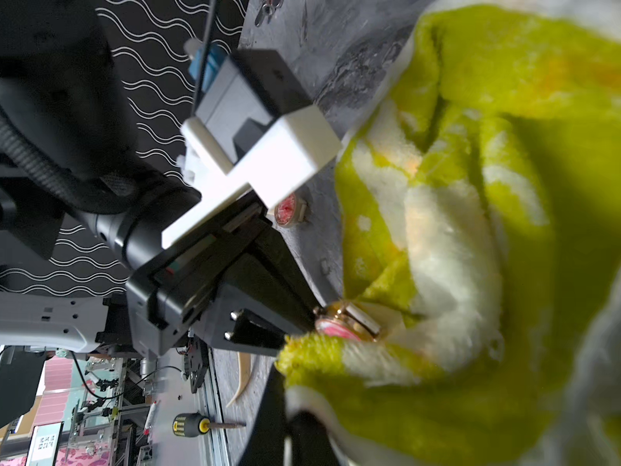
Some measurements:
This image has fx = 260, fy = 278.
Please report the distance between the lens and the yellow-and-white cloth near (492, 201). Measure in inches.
3.8

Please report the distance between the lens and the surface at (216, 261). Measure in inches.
4.9

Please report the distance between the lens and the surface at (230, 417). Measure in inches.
11.7

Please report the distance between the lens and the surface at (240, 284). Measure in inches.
4.9

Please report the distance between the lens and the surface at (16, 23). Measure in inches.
3.6

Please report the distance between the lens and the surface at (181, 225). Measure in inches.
4.6

